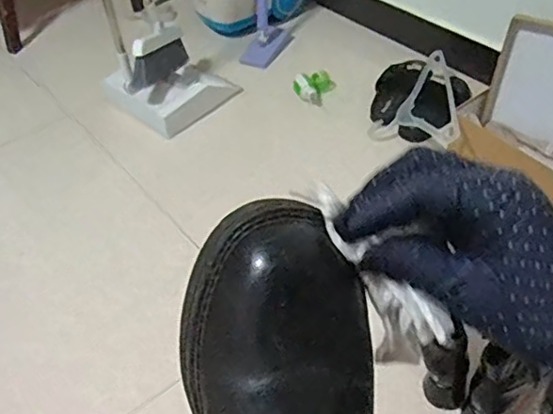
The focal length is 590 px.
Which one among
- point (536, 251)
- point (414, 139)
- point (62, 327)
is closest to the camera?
point (536, 251)

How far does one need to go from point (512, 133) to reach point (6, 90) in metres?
1.742

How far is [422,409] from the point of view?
919mm

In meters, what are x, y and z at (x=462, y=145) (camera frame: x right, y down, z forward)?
(0.384, -0.127, 1.220)

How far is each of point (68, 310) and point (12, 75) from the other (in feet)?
4.437

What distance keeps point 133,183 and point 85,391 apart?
49.2cm

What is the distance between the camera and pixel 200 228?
1264mm

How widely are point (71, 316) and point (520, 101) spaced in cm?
103.8

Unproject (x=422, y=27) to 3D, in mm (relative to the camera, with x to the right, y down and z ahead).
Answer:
(393, -481, 1585)

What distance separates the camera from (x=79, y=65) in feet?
5.685

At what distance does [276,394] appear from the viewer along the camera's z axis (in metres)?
0.270

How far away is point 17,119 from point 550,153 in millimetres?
1806

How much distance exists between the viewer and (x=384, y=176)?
290 mm

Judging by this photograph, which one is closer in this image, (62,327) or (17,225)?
(62,327)

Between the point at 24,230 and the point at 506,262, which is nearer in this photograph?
the point at 506,262

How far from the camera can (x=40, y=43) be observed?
173.2 centimetres

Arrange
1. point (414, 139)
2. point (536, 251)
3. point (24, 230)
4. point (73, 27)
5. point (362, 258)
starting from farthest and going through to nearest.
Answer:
point (73, 27) > point (414, 139) > point (24, 230) > point (362, 258) > point (536, 251)

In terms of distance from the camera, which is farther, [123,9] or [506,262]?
[123,9]

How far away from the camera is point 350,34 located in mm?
1757

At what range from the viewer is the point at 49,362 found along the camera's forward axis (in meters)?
1.024

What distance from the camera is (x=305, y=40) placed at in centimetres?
176.3

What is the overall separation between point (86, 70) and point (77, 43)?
0.101 metres

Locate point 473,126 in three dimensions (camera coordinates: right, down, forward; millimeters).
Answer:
(401, -163, 1199)
